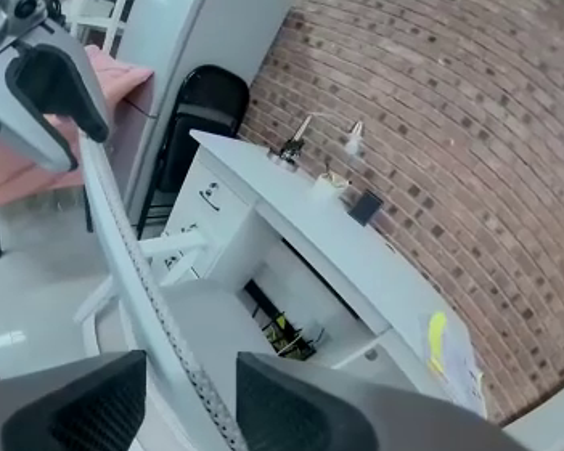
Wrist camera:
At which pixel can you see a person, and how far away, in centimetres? I don't see the person anywhere in the frame.
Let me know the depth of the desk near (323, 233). About 70.7 centimetres.
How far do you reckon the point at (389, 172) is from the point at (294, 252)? My estimate is 55.0 centimetres.
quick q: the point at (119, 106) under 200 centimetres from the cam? Yes
